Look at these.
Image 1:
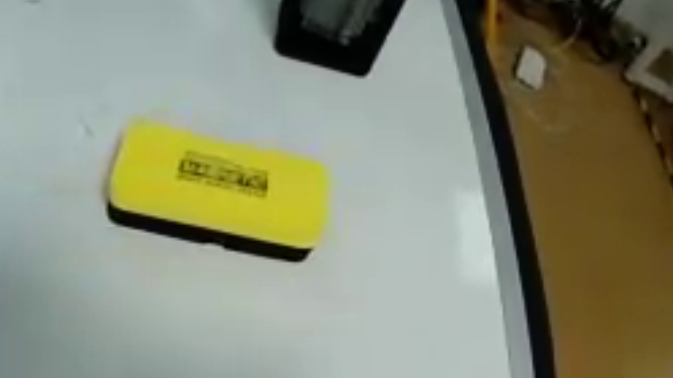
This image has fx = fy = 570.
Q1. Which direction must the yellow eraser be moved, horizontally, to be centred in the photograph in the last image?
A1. right

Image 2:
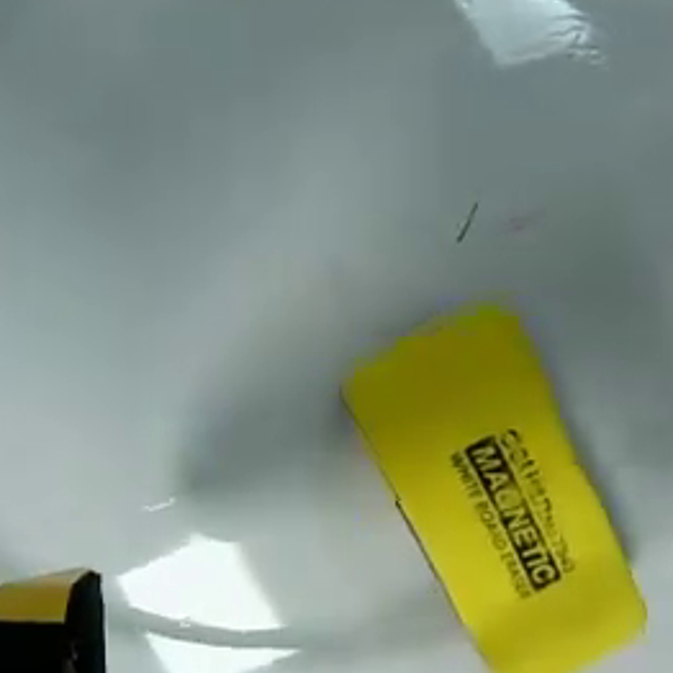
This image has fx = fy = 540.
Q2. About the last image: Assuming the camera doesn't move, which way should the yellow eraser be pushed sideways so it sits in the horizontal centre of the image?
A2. left

